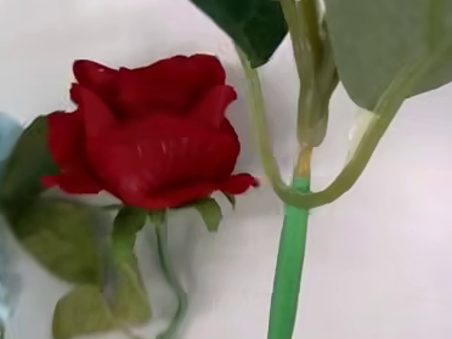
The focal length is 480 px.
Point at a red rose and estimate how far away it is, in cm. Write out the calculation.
Pixel: (169, 133)
Edge pixels: (143, 67), (150, 209)
Size in the image = sqrt((150 - 143)^2 + (209 - 67)^2) = 142 px
Actual size: about 5.7 cm
Depth = focal length * actual size / size in the image = 480 * 5.7 / 142 = 19.3 cm
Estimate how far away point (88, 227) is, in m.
0.26
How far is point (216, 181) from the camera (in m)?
0.20
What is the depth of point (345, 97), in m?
0.22
